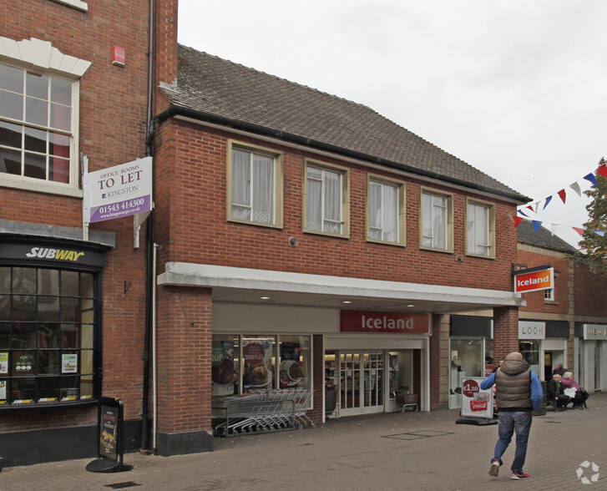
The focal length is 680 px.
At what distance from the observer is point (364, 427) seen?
49.9ft

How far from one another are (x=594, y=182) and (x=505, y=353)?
15.9 feet

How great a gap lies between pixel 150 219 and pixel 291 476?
507 cm

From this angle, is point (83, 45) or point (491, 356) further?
point (491, 356)

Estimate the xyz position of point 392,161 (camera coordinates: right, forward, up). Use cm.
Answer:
(195, 1495, 185)

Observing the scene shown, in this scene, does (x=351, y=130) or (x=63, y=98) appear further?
(x=351, y=130)

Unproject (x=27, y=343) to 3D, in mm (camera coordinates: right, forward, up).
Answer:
(-4203, 10336, -1496)

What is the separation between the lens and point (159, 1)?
1255cm

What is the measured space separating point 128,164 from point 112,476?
465cm

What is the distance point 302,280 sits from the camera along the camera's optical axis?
43.1 ft

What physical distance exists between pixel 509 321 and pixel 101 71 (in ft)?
38.5

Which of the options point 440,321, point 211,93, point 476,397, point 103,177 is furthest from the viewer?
point 440,321

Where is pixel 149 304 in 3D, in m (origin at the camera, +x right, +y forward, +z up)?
(-2.66, 11.74, -1.02)

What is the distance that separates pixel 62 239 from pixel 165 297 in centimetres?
197

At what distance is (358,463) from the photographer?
10.6 m

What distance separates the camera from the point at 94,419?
36.2 ft

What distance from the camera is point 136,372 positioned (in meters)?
11.6

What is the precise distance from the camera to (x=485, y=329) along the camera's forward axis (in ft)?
70.2

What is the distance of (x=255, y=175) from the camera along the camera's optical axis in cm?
1284

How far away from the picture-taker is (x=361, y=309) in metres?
17.2

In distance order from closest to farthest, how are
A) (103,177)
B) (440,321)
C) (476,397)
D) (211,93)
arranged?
(103,177) → (211,93) → (476,397) → (440,321)

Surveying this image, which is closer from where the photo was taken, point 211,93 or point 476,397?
point 211,93

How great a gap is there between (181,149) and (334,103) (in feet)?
25.7
